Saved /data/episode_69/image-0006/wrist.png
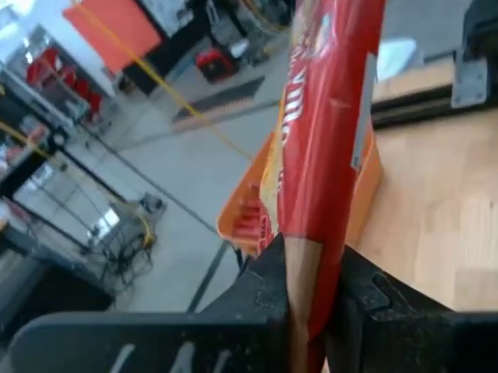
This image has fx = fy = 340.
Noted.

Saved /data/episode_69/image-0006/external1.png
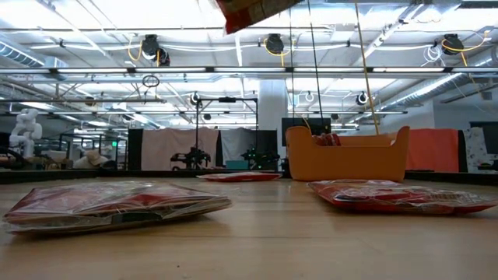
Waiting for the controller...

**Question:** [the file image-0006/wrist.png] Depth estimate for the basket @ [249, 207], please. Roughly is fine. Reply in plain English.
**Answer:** The basket @ [249, 207] sits about 0.5 m away.

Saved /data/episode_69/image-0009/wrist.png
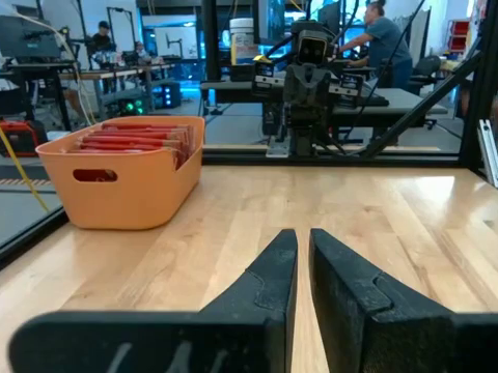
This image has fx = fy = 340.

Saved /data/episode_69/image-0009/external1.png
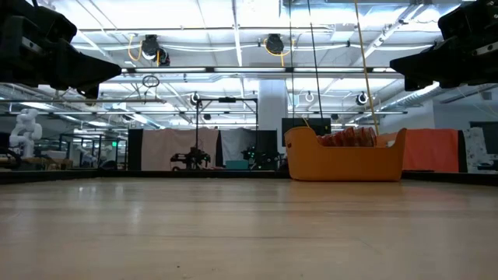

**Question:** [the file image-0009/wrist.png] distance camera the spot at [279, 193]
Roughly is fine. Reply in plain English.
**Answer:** Depth: 0.6 m.

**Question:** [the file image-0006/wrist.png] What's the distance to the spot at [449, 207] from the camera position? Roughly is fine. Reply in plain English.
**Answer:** I'd estimate 0.4 m.

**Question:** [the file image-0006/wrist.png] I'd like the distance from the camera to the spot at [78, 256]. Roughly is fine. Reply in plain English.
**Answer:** The camera is 2.7 m from the spot at [78, 256].

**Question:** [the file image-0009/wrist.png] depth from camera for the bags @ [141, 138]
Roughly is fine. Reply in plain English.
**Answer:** The camera is 0.5 m from the bags @ [141, 138].

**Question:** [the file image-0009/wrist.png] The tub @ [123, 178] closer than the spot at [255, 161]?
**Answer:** yes

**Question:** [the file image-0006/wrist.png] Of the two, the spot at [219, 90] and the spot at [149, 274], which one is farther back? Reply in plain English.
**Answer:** It would be the spot at [219, 90].

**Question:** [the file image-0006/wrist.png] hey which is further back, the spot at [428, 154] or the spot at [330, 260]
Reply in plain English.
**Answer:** My answer is the spot at [428, 154].

